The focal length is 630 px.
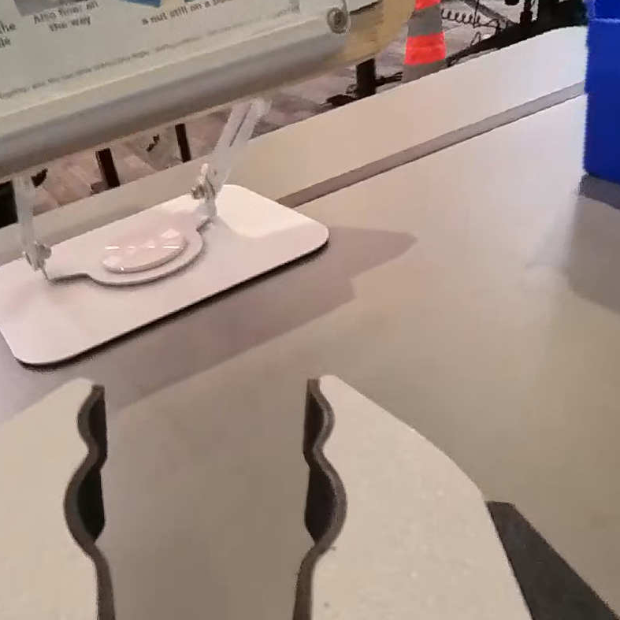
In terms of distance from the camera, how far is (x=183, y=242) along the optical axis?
45.0cm

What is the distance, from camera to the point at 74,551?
2.93 inches

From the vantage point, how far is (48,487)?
0.283ft

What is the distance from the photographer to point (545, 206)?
0.458 metres

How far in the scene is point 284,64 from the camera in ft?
1.154

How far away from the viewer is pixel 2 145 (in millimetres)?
277

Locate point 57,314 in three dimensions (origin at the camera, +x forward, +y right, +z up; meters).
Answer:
(0.402, -0.171, -0.006)

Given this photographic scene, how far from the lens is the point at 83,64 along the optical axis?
1.025 feet

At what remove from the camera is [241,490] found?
0.258 m

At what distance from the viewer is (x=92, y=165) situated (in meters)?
3.191

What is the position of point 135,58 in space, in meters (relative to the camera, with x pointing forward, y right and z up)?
(0.324, -0.090, 0.116)
